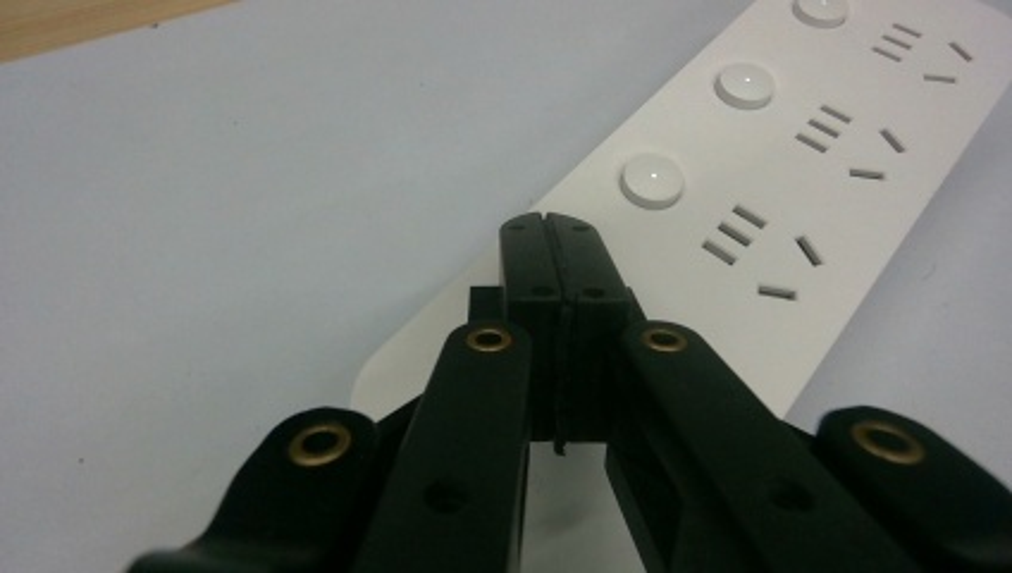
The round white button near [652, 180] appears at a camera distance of 12 cm.
